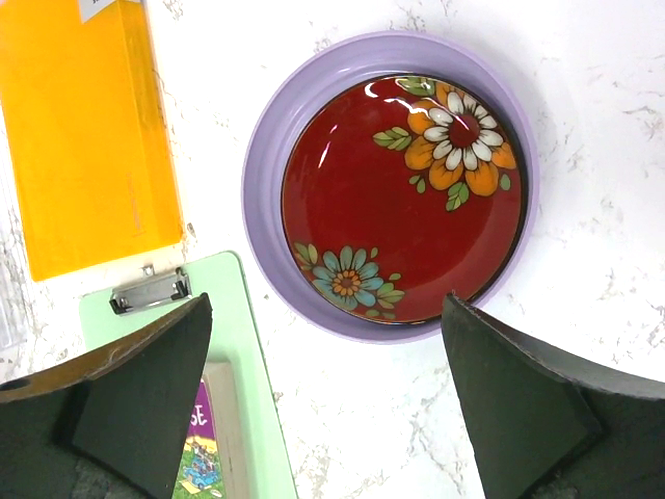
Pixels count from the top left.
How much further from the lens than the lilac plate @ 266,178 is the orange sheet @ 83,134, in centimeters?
About 10 centimetres.

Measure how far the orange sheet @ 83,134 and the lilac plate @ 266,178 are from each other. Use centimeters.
About 23 centimetres.

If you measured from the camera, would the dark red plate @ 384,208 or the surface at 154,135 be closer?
The dark red plate @ 384,208.

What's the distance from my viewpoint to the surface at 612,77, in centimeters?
About 23 centimetres.

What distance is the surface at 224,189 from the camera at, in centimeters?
About 34 centimetres.

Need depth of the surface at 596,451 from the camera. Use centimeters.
About 6 centimetres.

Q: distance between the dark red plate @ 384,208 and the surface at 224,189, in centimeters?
About 15 centimetres.

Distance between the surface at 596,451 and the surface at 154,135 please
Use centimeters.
About 38 centimetres.

